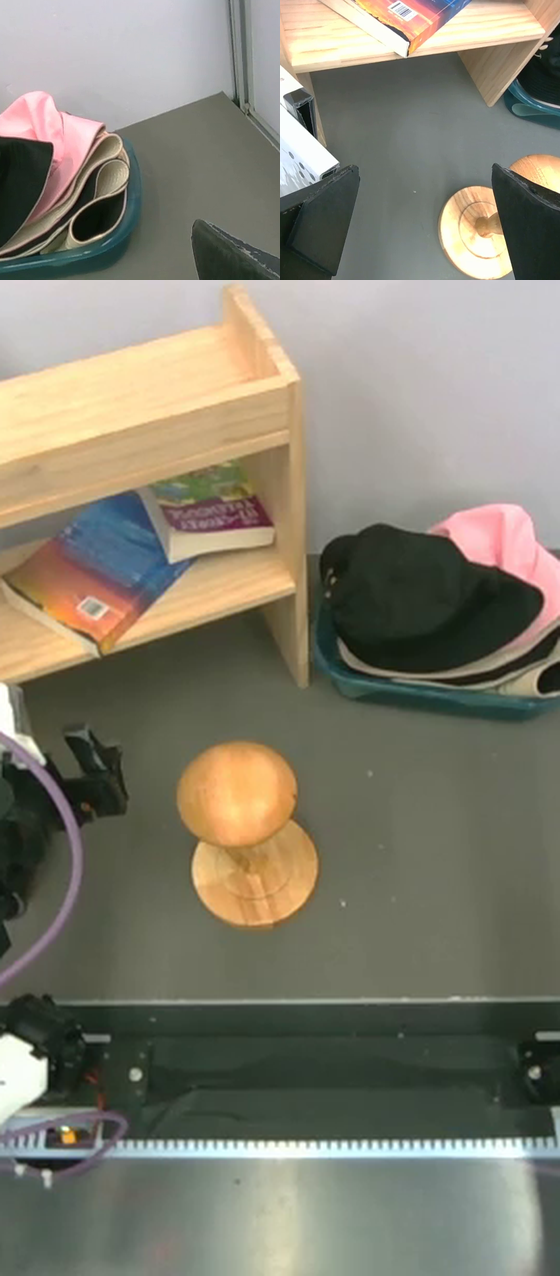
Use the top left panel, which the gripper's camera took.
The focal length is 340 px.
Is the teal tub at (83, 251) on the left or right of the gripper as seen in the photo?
Left, judging by the image.
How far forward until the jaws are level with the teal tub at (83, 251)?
11.9 cm ahead.
